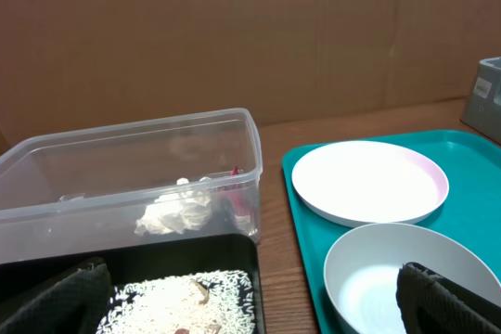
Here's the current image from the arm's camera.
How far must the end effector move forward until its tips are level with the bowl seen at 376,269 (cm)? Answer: 13.3 cm.
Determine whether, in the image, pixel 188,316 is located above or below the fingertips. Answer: Below.
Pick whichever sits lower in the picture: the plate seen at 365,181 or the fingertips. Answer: The fingertips.
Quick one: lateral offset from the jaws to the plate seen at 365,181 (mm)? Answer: 146 mm to the right.
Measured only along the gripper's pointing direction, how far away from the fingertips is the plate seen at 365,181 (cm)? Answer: 28.0 cm.
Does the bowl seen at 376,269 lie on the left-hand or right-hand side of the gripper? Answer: Right.
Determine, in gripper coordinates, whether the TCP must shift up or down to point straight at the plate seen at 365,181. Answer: Down.
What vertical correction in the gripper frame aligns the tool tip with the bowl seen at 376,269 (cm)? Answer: 13.0 cm down.
